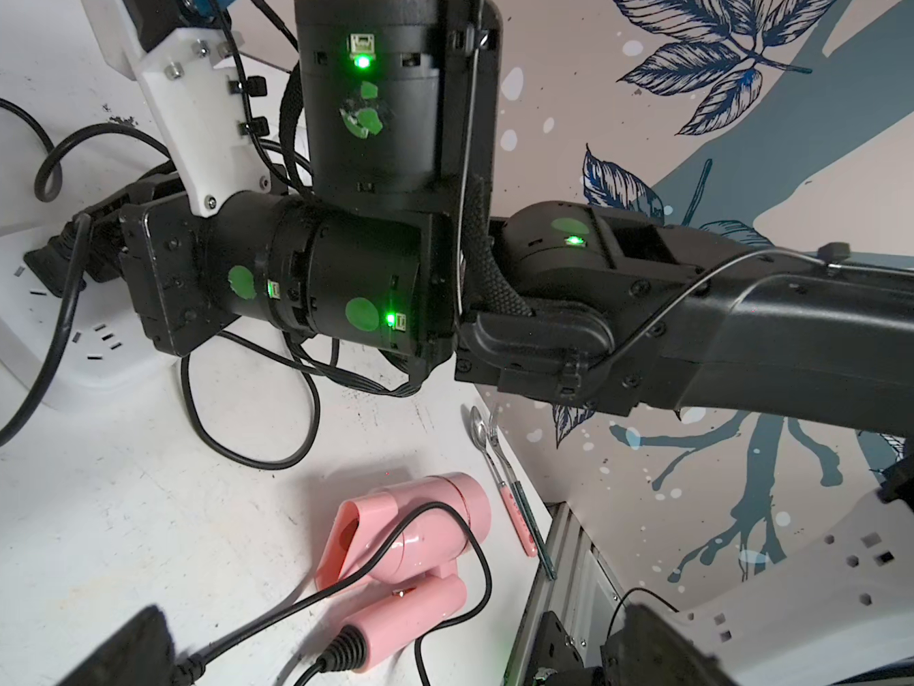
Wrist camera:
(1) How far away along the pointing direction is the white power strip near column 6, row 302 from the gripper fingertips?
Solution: 15.8 cm.
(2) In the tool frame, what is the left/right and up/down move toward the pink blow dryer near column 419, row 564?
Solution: 2.1 cm right and 19.0 cm down.
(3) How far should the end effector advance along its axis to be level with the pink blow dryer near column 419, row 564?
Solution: 18.1 cm.
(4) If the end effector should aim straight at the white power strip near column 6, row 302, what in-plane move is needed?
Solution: 19.4 cm left and 1.0 cm up.
